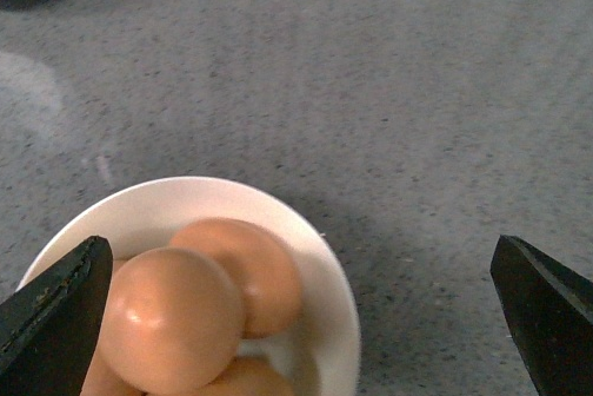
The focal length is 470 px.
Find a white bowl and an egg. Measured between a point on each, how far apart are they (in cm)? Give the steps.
White bowl: at (317, 354), depth ≈ 16.6 cm
Egg: at (251, 253), depth ≈ 17.3 cm
Offset across the image ≈ 4.1 cm
Depth offset = 17.3 - 16.6 = 0.7 cm
Straight-line distance = sqrt(offset across the image^2 + depth offset^2) = sqrt(4.1^2 + 0.7^2) = 4.2 cm
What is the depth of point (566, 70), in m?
0.310
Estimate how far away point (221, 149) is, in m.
0.258
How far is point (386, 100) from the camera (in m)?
0.286
